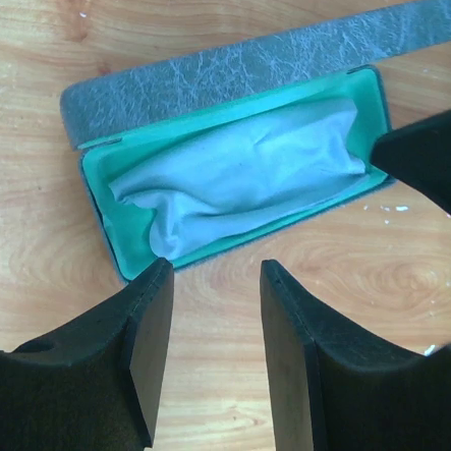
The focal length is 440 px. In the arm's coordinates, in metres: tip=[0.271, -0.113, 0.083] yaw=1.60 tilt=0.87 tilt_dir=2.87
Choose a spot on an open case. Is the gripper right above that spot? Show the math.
Open case: at (269, 59)
Going straight down, the gripper lands at: (174, 242)
Error right in the image ≈ 0.012 m
Error up in the image ≈ 0.067 m
Image right, in the arm's axes = (cos(yaw), sin(yaw)) = (cos(1.60), sin(1.60)) = (-0.029, 1.000)
Image up, in the arm's axes = (-sin(yaw), cos(yaw)) = (-1.000, -0.029)
Move = error right × image right + error up × image up = 0.012 × (-0.029, 1.000) + 0.067 × (-1.000, -0.029) = (-0.067, 0.010) m
New position = tip + move = (0.271, -0.113) + (-0.067, 0.010) = (0.204, -0.103) m
Distance to move = √((-0.067)² + 0.010²) = 0.068 m
Lined up (within 0.02 m)? 0.068 ≥ 0.02, so no
